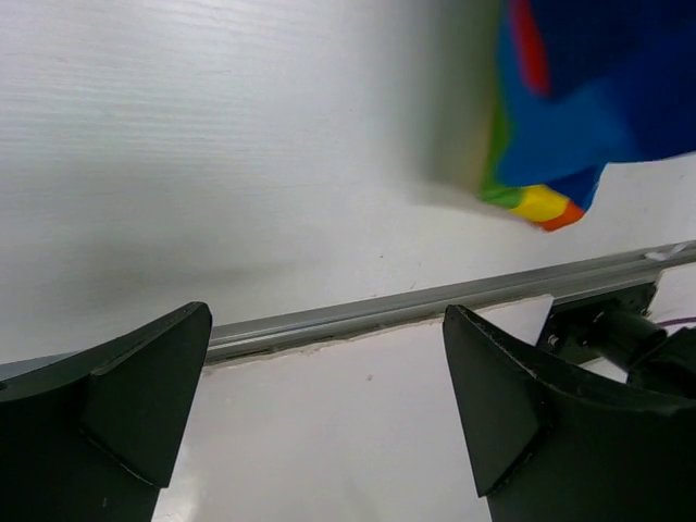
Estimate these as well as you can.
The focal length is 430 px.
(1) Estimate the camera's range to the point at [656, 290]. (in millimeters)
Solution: 544 mm
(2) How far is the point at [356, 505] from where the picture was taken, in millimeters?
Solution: 445 mm
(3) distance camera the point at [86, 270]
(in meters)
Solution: 0.226 m
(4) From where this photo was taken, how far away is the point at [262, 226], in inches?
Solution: 10.3 in
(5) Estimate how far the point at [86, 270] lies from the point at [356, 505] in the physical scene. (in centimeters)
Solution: 36.5 cm
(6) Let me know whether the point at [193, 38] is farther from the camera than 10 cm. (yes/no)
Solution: yes
